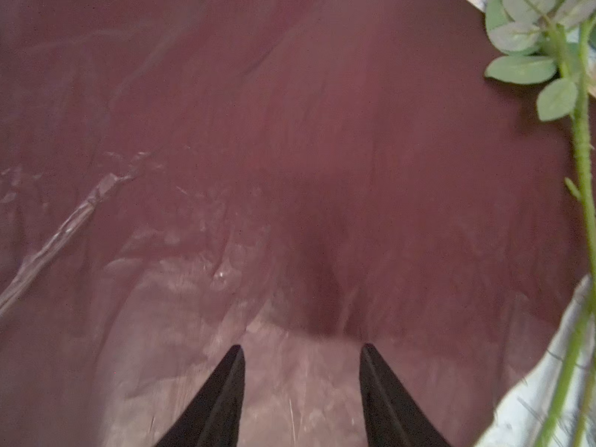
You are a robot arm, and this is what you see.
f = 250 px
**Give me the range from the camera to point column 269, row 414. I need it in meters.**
About 0.152 m.

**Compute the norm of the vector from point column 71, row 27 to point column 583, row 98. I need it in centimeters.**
About 37.0 cm.

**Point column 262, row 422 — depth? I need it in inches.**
About 6.0 in.

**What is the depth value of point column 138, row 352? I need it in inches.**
About 6.2 in.

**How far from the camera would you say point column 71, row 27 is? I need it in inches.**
About 7.5 in.

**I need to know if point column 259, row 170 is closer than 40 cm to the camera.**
Yes.

